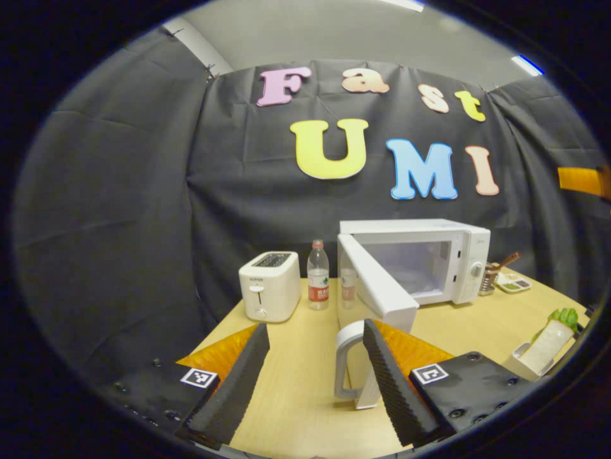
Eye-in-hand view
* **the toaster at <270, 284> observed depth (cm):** 50.2
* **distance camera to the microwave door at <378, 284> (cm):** 20.9
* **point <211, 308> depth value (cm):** 95.5
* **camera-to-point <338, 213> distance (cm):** 85.4
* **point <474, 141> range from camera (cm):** 77.0
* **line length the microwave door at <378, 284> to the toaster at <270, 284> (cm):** 35.2
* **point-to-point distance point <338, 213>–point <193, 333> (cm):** 92.5
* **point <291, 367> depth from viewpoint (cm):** 34.1
